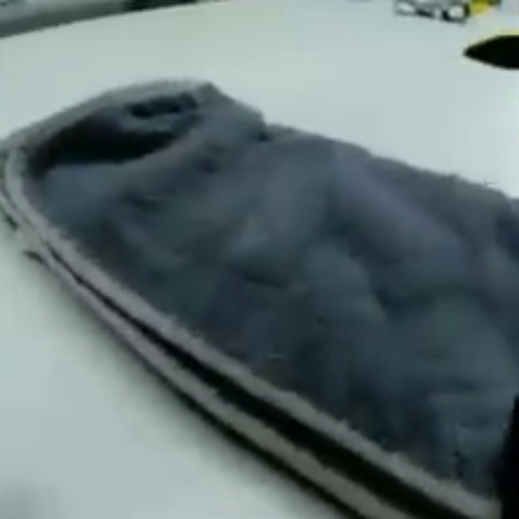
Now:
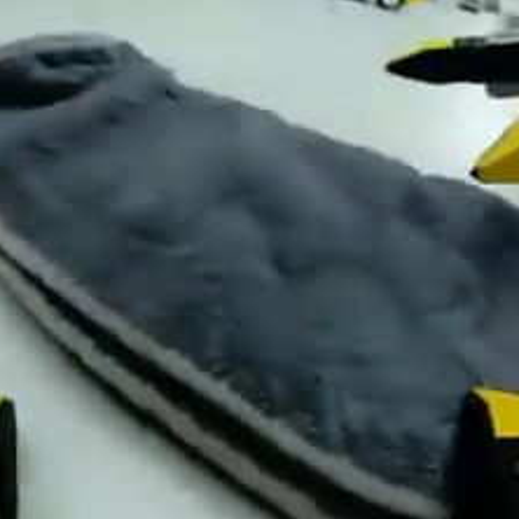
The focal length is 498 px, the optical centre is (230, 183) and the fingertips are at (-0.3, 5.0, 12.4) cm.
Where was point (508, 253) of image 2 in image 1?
out of view
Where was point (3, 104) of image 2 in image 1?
[97, 157]
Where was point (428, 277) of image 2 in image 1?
out of view
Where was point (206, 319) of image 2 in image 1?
[320, 358]
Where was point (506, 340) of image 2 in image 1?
out of view
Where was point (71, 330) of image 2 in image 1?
[190, 379]
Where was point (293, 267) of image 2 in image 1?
[396, 300]
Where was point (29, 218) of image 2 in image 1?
[138, 272]
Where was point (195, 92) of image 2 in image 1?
[284, 131]
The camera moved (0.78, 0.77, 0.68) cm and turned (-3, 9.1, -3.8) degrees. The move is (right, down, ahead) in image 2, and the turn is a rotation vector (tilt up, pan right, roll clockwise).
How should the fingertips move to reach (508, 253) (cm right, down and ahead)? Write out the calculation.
Same point in image 1: out of view, so can't triangulate
Depth ≈ 18.7 cm
Right of the camera ≈ 11.9 cm
Down from the camera ≈ 3.0 cm
Offset = (right, down, depth) - fingertips = (11.9, 3.0, 18.7) - (-0.3, 5.0, 12.4) = (12.2, -2.0, 6.3) cm
If I closed now, would that point be between the fingertips? no
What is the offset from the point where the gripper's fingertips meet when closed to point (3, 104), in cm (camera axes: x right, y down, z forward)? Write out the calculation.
Same point in image 1: (97, 157)
Lens distortion: too large to triangulate
Depth ≈ 24.8 cm
Right of the camera ≈ -12.3 cm
Down from the camera ≈ -4.3 cm
Offset = (right, down, depth) - fingertips = (-12.3, -4.3, 24.8) - (-0.3, 5.0, 12.4) = (-12.0, -9.3, 12.4) cm
If I closed now, would that point be between the fingertips? no
